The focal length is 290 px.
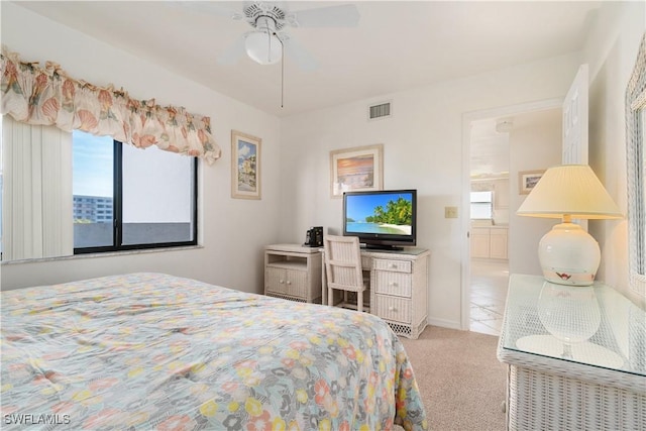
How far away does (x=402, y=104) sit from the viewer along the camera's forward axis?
3281 mm

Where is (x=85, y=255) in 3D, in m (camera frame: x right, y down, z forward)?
(-1.82, 0.31, 2.24)

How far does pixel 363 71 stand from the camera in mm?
2805

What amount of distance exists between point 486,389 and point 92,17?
369 centimetres

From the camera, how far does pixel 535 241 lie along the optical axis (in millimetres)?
4020

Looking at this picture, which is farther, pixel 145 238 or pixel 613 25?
pixel 145 238

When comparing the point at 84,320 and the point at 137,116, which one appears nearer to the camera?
the point at 84,320

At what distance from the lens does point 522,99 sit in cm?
272

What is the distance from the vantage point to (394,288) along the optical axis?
2826mm

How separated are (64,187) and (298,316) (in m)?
2.11

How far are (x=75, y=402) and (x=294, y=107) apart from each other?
360 cm

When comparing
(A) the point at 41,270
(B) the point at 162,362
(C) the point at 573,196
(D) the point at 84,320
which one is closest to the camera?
(B) the point at 162,362

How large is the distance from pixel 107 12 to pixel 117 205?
1440mm

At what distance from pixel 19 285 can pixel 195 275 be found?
1.29 m

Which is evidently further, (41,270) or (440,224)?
(440,224)

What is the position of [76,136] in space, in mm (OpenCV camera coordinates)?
(-1932, -616, 2285)

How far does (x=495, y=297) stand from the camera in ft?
13.5

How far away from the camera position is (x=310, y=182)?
389cm

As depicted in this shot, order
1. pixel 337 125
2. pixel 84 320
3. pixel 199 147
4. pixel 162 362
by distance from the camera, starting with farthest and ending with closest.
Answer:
1. pixel 337 125
2. pixel 199 147
3. pixel 84 320
4. pixel 162 362

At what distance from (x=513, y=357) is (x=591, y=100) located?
2.19 m

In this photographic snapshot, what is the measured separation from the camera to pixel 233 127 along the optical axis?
11.4ft

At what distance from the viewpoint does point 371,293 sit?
2961 mm

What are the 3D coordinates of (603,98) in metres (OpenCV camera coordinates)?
(1.71, -0.71, 1.78)
